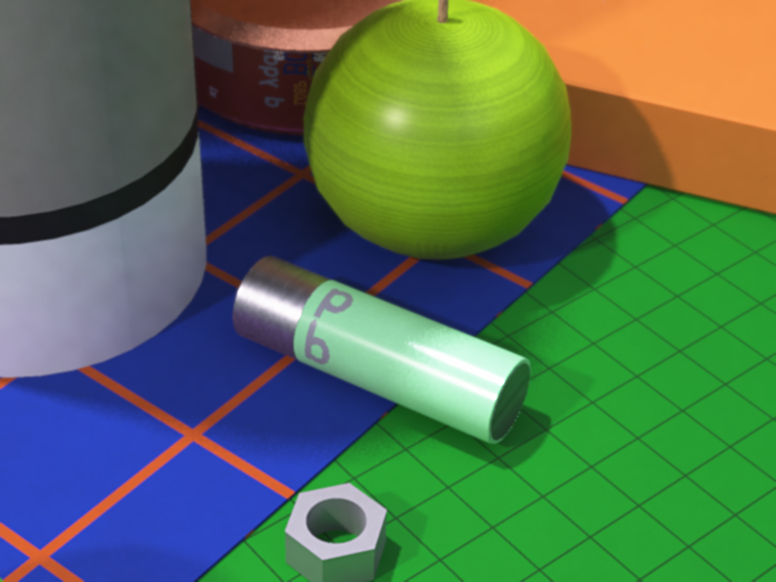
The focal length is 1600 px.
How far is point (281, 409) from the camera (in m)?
0.375
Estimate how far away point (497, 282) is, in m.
0.413
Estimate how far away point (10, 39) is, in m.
0.324
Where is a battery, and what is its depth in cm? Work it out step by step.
Location: (382, 348)
Endpoints: (240, 286), (521, 406)
Size in the image = √((521 - 240)² + (406 - 286)²) = 306 px
True size ≈ 7.2 cm
Distance from the camera = focal length · true size / size in the image = 1600 · 7.2 / 306 = 37.6 cm
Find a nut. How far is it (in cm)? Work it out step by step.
Location: (336, 516)
Endpoints: (285, 532), (385, 532)
Size in the image = 385 - 285 = 100 px
True size ≈ 2.1 cm
Distance from the camera = focal length · true size / size in the image = 1600 · 2.1 / 100 = 33.6 cm
